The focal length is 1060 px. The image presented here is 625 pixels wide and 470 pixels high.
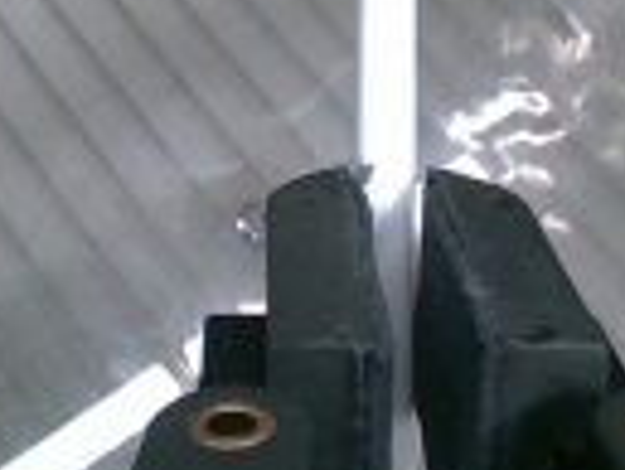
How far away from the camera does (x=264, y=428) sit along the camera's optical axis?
0.235 feet

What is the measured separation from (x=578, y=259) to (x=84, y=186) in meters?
0.09

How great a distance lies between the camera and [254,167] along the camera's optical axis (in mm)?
191

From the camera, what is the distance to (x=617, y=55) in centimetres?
20.1

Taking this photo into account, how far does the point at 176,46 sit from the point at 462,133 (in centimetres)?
5.7

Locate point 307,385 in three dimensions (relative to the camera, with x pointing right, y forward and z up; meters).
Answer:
(0.000, 0.078, -0.011)

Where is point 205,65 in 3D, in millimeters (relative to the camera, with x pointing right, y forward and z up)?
(-20, 198, 32)

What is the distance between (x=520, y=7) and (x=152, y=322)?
94mm

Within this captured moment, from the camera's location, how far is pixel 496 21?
0.20 meters

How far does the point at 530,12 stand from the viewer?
20.6 cm

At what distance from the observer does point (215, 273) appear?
0.600 ft

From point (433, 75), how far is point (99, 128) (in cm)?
6.3

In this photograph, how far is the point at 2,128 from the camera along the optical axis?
19.2 cm

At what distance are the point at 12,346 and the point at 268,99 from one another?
64mm

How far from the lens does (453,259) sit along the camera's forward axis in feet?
0.29

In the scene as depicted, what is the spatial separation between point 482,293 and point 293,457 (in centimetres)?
2.3

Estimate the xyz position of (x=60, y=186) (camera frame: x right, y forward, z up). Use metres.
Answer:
(-0.045, 0.188, 0.009)

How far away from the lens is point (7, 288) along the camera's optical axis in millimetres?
181
